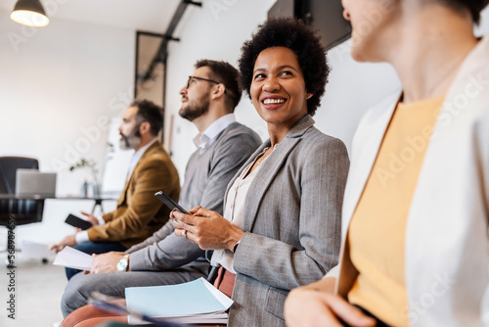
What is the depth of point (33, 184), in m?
3.637
